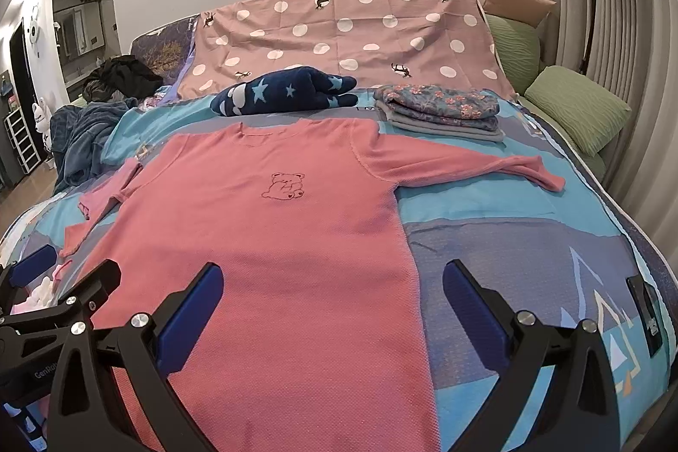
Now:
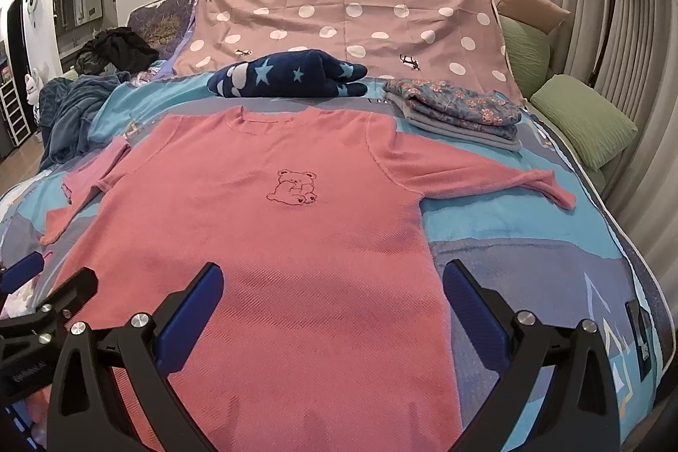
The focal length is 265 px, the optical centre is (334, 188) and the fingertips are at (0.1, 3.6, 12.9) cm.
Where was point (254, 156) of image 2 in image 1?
[251, 164]
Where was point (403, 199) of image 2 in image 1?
[379, 189]
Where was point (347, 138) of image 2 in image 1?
[332, 142]
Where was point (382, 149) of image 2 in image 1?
[364, 148]
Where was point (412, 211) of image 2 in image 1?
[387, 198]
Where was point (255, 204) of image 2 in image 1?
[251, 202]
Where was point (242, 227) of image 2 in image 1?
[239, 221]
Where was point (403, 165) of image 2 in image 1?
[382, 161]
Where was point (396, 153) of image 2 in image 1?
[376, 151]
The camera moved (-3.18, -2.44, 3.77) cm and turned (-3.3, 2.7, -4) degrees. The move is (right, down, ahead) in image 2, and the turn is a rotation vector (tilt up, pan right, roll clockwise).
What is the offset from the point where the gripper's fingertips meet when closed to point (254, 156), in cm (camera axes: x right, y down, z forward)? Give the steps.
In image 1: (251, 164)
Lens distortion: small
With the camera's turn undone = (251, 164) rotated by (3.3, -2.7, 4) degrees = (239, 142)
Shift in x = 239 - 254 = -15 px
Pixels from centre = 239 - 334 = -95 px
Depth = (focal length · move right - pixels from centre · move ahead) / shift = (265 · (-3.18) - (-95) · 3.77) / (-15) = (-842.7 - (-358.15)) / (-15) = -484.55 / (-15) = 32.3 cm
Right of the camera ≈ -10.2 cm
Down from the camera ≈ -4.1 cm
From the fingertips = (right, down, depth) - fingertips = (-10.2, -4.1, 32.3) - (0.1, 3.6, 12.9) = (-10.3, -7.7, 19.4) cm
Between the fingers? no
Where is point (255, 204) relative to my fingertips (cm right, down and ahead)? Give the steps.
In image 1: (251, 202)
Lens distortion: small
With the camera's turn undone = (251, 202) rotated by (3.3, -2.7, 4) degrees = (237, 180)
Shift in y = 180 - 204 = -24 px
Pixels from centre = 180 - 188 = -8 px
Depth = (focal length · move down - pixels from centre · move ahead) / shift = (265 · (-2.44) - (-8) · 3.77) / (-24) = (-646.6 - (-30.16)) / (-24) = -616.44 / (-24) = 25.7 cm
Right of the camera ≈ -8.0 cm
Down from the camera ≈ 1.6 cm
From the fingertips = (right, down, depth) - fingertips = (-8.0, 1.6, 25.7) - (0.1, 3.6, 12.9) = (-8.1, -2.0, 12.8) cm
Between the fingers? no
